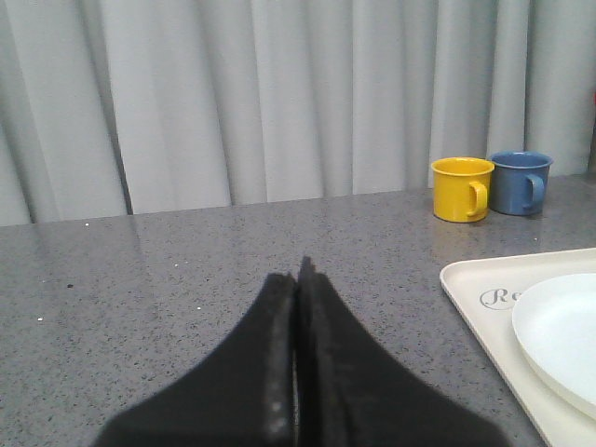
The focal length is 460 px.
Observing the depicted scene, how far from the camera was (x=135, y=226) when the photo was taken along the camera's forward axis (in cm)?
66.0

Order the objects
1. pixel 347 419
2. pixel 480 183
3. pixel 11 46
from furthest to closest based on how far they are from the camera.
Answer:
pixel 11 46
pixel 480 183
pixel 347 419

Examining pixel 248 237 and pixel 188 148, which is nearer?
pixel 248 237

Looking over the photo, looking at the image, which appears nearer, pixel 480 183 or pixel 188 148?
pixel 480 183

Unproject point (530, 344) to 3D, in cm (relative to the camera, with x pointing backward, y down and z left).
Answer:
(-35.7, 11.0, -18.0)

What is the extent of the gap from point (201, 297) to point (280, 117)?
0.31 metres

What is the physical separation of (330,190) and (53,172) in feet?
1.35

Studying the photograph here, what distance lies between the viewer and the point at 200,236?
61.1cm

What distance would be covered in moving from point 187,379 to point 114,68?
639mm

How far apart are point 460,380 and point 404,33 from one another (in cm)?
49.3

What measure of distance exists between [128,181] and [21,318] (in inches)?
10.80

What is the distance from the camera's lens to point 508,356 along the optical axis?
353 mm

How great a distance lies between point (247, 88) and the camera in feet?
2.18

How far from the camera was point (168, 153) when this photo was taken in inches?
26.57

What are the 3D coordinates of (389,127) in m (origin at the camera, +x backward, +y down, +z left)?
(-0.693, -0.115, -0.138)

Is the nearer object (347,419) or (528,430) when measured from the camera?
(347,419)

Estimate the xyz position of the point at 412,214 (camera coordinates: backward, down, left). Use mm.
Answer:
(-629, 16, -156)

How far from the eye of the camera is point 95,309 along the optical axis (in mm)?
459

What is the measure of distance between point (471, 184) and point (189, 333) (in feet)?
1.22

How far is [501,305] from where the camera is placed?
1.357 ft

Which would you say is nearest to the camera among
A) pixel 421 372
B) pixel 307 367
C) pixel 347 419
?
pixel 347 419

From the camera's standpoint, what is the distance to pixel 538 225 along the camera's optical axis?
57.0 centimetres

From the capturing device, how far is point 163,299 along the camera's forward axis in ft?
1.53
